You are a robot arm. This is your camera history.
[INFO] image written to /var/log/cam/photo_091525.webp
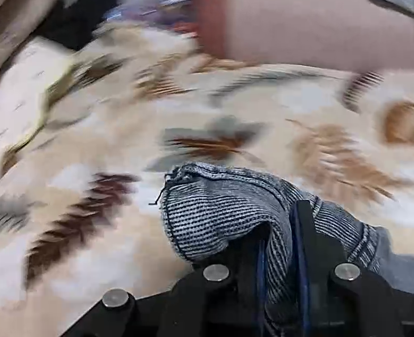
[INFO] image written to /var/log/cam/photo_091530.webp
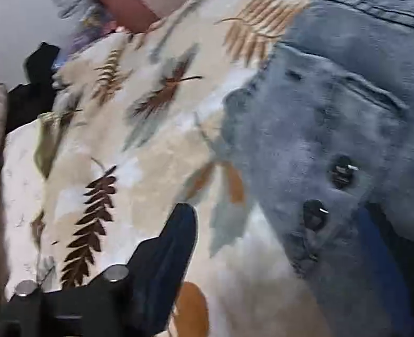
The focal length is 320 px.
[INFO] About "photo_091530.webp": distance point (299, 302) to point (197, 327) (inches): 3
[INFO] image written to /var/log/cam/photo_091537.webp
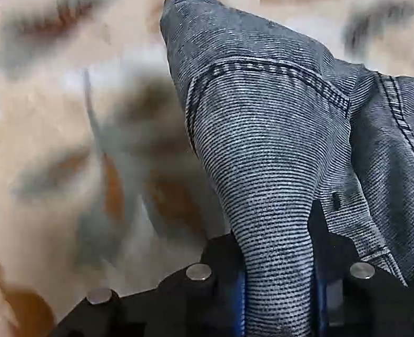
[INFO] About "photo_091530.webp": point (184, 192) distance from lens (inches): 12
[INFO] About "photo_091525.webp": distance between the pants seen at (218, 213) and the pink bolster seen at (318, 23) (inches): 23
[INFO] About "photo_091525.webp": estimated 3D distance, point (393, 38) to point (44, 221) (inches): 26
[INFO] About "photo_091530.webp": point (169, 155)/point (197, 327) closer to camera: point (197, 327)
